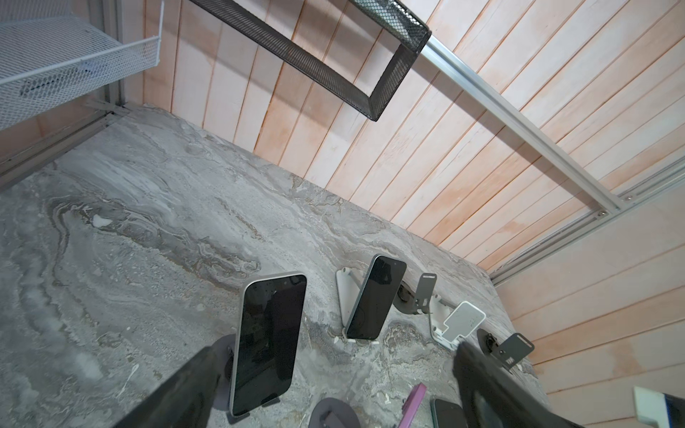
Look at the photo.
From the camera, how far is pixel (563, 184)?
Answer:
0.653 m
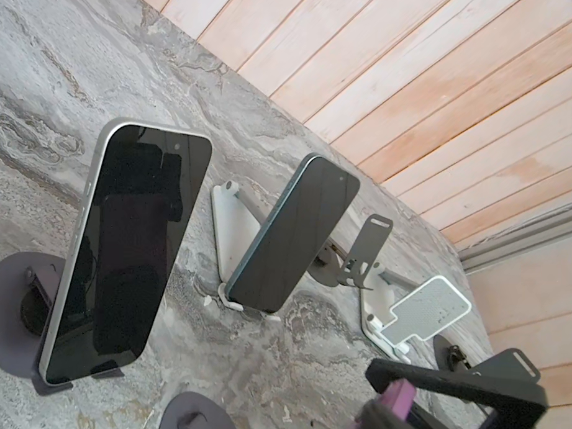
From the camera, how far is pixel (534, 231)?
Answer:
0.953 m
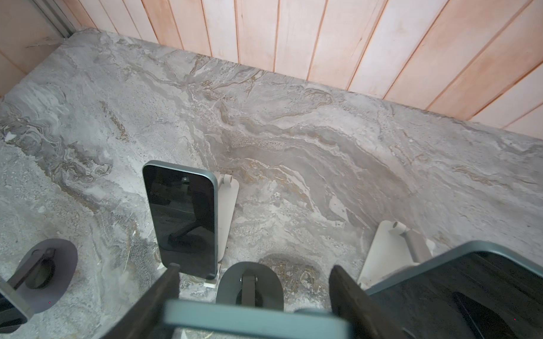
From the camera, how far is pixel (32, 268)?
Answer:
0.224 m
